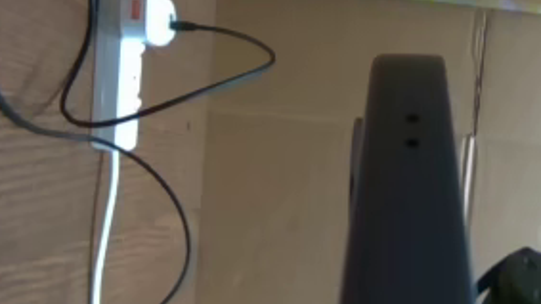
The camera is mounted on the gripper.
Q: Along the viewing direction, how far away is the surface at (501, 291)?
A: 27.6 cm
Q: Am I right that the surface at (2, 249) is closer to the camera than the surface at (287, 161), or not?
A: yep
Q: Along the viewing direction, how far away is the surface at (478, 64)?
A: 99.8 cm
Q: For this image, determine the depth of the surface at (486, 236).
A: 99.9 cm
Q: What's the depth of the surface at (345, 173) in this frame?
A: 102.6 cm
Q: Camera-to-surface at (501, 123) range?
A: 99.4 cm
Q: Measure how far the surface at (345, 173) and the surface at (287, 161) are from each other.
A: 9.7 cm
